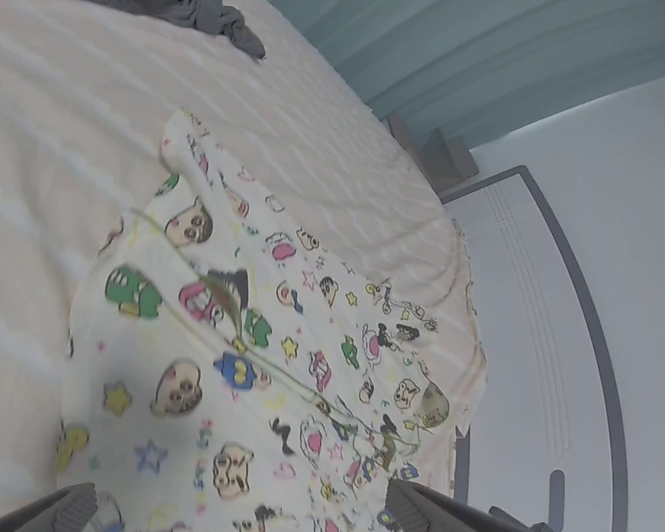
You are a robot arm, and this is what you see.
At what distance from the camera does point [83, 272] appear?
171 mm.
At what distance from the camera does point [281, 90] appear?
602 mm.
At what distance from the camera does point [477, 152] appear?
1588 mm.
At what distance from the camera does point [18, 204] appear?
142 mm.
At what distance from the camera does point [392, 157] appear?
1053 mm.
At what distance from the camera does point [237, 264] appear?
285 mm.
